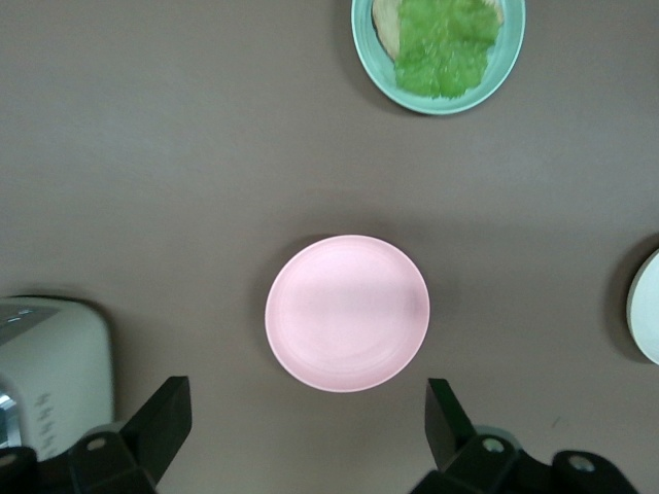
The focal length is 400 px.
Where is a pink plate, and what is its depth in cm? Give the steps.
Position in the image: (348, 304)
Endpoints: (266, 313), (428, 313)
Apparent span = 428 - 266 = 162 px
Real span ≈ 19.6 cm
Distance from the camera = focal length × real span / apparent span = 400 × 19.6 / 162 = 48.4 cm
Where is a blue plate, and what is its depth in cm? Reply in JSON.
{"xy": [501, 57], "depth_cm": 44.7}
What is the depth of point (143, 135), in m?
0.426
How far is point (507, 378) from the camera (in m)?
0.543
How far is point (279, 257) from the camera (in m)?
0.471
